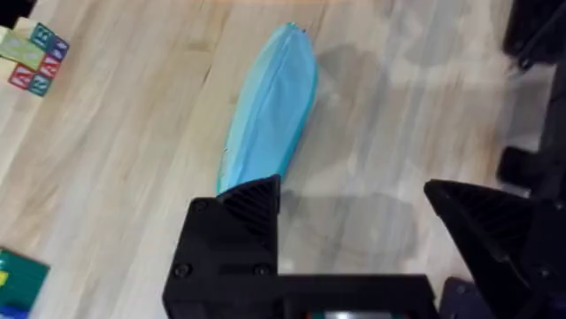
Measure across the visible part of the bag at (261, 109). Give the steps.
True size ≈ 8.9 cm
Endpoints: (237, 101), (304, 125)
Size in the image = √((304 − 237)² + (125 − 101)²) = 71 px
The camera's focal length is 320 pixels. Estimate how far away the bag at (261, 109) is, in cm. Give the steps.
Distance = focal length × true size / size in the image = 320 × 8.9 / 71 = 40.1 cm
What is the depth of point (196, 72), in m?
0.469
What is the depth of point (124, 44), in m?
0.489
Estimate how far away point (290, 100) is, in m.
0.386
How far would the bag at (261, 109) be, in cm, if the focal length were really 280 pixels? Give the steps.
Distance = focal length × true size / size in the image = 280 × 8.9 / 71 = 35.1 cm
